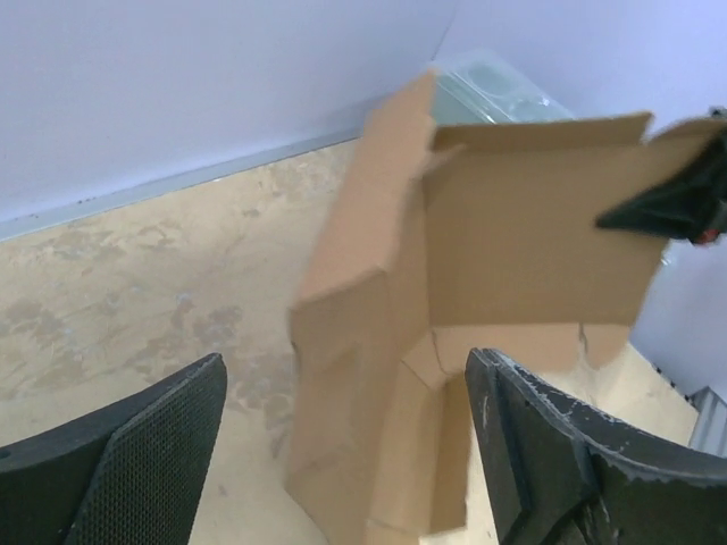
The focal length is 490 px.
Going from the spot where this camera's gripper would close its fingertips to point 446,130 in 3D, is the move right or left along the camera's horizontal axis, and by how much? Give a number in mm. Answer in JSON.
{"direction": "right", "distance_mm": 68}

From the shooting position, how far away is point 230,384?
49.3cm

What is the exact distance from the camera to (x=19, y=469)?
6.7 cm

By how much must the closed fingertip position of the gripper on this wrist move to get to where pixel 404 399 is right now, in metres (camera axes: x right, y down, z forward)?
(0.051, 0.119, 0.407)

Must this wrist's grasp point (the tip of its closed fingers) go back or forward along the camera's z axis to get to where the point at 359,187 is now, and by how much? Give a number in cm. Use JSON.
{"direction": "forward", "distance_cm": 12.7}

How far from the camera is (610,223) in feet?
1.45

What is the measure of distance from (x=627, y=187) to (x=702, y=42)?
1.274ft

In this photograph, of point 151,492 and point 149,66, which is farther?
point 149,66

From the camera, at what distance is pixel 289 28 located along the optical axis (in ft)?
2.00

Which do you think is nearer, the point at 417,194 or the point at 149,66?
the point at 417,194

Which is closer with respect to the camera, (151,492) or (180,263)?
(151,492)

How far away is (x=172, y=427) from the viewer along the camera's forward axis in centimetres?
11.0

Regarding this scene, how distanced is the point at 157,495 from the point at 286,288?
0.49 meters

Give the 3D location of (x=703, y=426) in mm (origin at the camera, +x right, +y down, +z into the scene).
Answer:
(527, 238, 727)

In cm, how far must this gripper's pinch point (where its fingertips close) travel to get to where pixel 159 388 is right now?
5.7

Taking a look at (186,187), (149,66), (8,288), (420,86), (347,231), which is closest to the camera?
(347,231)

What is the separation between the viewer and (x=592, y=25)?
0.71 meters

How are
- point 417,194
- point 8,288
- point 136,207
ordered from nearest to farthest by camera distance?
point 417,194, point 8,288, point 136,207

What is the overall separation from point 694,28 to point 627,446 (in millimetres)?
770

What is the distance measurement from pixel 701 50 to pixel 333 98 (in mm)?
523

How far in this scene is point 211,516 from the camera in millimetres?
416

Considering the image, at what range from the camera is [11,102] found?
0.45 meters

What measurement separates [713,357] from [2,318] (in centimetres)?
95.6

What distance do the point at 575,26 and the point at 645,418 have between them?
0.59 m

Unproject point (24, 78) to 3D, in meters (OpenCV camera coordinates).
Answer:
(-0.299, -0.171, 0.438)

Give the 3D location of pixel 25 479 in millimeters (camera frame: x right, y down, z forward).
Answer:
(-45, 27, 65)

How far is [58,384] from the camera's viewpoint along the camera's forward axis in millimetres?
435
